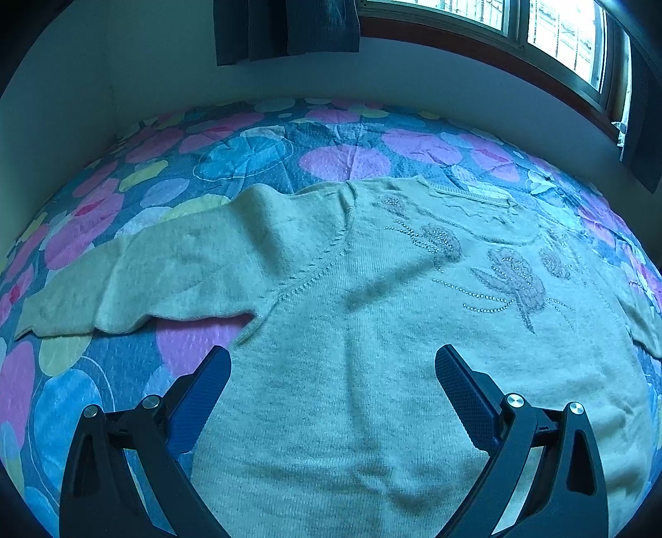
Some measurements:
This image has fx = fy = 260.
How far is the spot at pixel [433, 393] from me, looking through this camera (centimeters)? In camera coordinates, the spot at pixel [433, 393] has a depth of 13.5 centimeters.
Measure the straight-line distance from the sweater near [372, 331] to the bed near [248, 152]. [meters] The segment joining the sweater near [372, 331] and the bed near [248, 152] has a length of 0.348 meters.
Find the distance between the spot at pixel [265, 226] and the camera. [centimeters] Along the camera's viewing axis, the spot at pixel [265, 226] is 22.4 centimeters out.
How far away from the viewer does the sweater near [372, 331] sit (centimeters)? From where the picture was taken, the sweater near [372, 331] is about 16.3 centimeters away.
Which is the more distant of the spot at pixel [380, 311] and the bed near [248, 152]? Between the spot at pixel [380, 311] and the bed near [248, 152], the one lying at greater depth is the bed near [248, 152].
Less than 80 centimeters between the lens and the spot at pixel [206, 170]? yes
